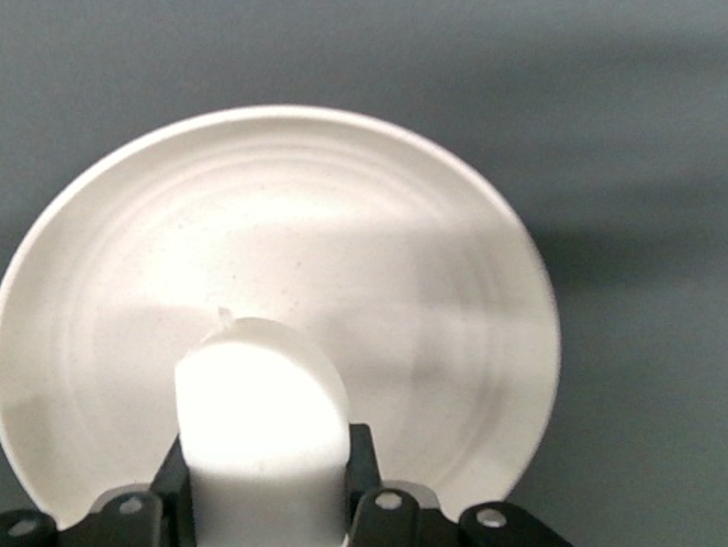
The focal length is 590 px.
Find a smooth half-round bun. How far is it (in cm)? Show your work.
Position in the image: (261, 459)
Opposite edges: (187, 463), (350, 449)
Size in the image = √((350 − 187)² + (463 − 449)²) = 164 px
Physical size ≈ 3.9 cm
Depth = focal length × physical size ÷ size in the image = 590 × 3.9 ÷ 164 = 14.0 cm
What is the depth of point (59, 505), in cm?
21.4
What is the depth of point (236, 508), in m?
0.138
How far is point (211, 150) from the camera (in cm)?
18.9
